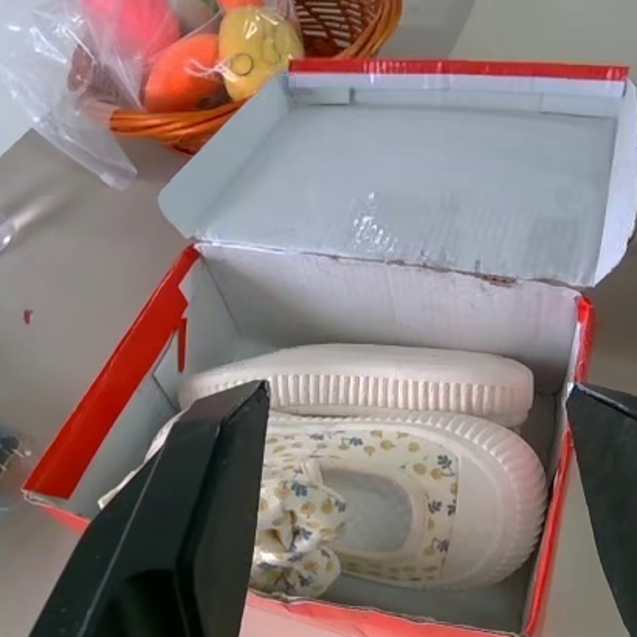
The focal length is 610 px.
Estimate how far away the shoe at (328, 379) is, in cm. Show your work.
Physical size ≈ 15.2 cm
Opposite edges: (203, 372), (533, 391)
Apparent size = √((533 − 203)² + (391 − 372)²) = 331 px
Depth = focal length × physical size ÷ apparent size = 610 × 15.2 ÷ 331 = 28.0 cm
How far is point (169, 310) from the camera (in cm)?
29.3
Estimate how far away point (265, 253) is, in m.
0.290
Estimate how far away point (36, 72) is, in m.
0.439
